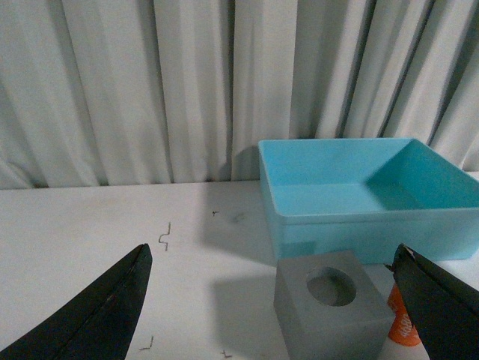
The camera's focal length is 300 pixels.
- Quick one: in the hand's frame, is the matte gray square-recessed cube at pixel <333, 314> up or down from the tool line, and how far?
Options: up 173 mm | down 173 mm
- down 173 mm
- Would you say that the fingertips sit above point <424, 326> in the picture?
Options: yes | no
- yes
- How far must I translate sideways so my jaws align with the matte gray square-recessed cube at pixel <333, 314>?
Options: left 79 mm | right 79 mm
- right 79 mm
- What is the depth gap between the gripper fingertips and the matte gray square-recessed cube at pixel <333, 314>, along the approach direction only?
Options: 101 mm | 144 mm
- 101 mm
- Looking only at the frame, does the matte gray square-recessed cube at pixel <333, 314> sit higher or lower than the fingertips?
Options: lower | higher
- lower
